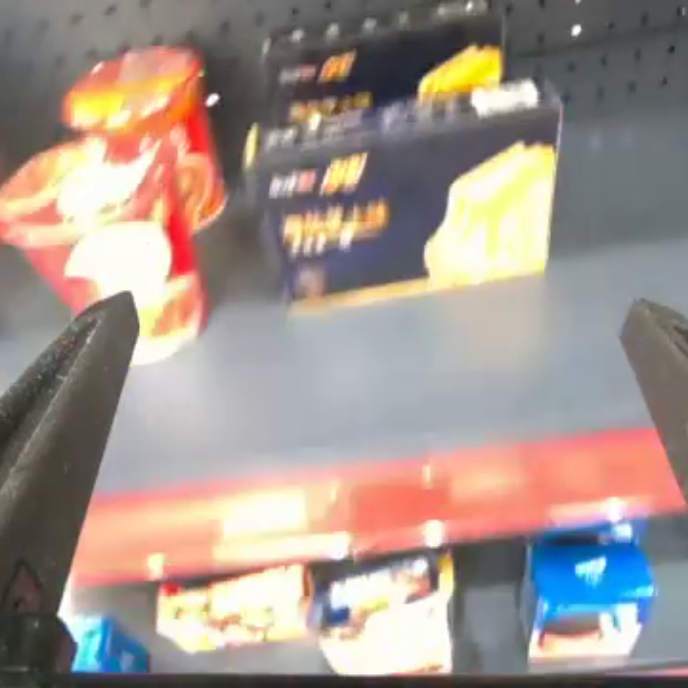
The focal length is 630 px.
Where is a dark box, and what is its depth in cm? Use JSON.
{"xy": [362, 64], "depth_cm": 41.5}
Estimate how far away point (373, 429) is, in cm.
31.4
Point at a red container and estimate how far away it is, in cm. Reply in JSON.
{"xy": [86, 213], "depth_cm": 29.7}
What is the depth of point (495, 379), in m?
0.33
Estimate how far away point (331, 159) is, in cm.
31.2
